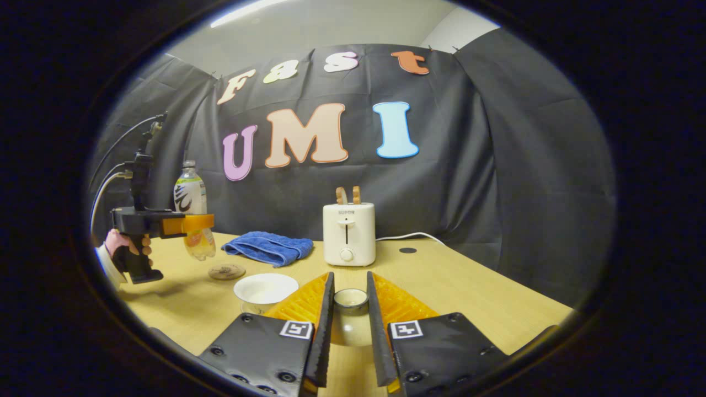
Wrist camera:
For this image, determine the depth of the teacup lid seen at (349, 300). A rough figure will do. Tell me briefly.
11 cm.

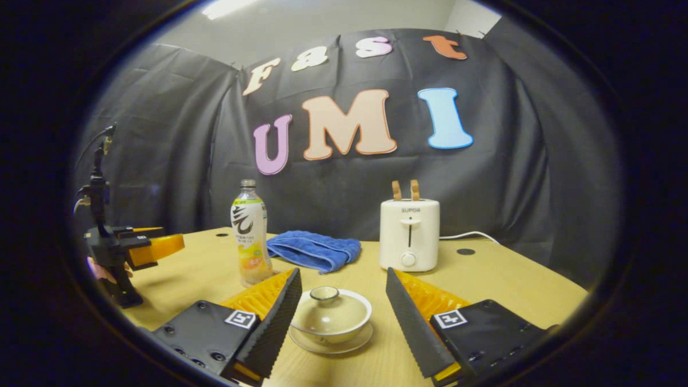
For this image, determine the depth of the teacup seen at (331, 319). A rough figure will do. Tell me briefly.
14 cm.

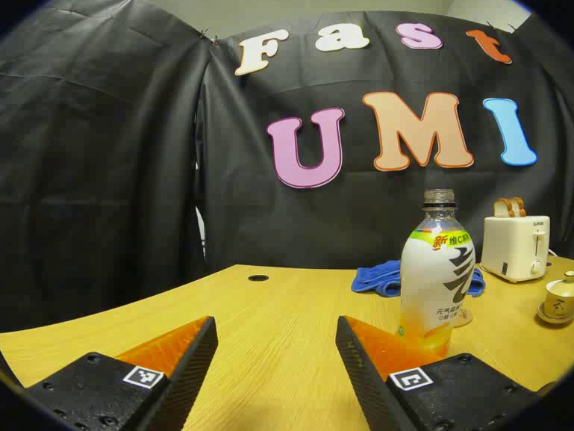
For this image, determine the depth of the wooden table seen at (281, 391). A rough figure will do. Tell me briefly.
18 cm.

